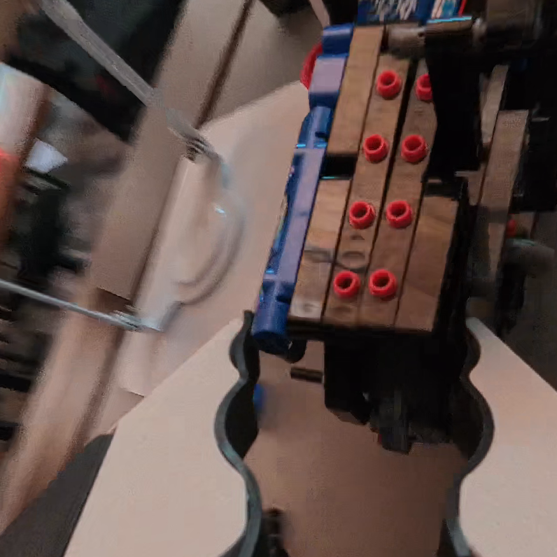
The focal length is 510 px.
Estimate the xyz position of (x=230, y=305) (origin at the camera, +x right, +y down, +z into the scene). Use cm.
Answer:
(-2.8, 2.0, 33.6)

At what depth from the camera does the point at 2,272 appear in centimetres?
221.0

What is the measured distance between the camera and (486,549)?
6.1cm

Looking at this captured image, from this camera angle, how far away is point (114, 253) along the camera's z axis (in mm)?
553

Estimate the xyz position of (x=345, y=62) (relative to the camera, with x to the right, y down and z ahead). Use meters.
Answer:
(0.018, -0.051, 0.136)

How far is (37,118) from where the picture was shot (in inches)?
66.57

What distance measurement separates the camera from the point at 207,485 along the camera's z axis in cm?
7.9

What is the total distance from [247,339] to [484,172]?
7.0 centimetres

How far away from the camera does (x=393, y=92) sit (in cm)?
12.6

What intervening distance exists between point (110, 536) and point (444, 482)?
13.9 centimetres

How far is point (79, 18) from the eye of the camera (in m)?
0.320

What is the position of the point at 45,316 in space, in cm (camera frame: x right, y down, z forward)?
(-142.6, 28.5, 348.9)

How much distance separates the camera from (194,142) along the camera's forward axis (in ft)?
1.327

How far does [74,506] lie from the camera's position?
7.8 centimetres
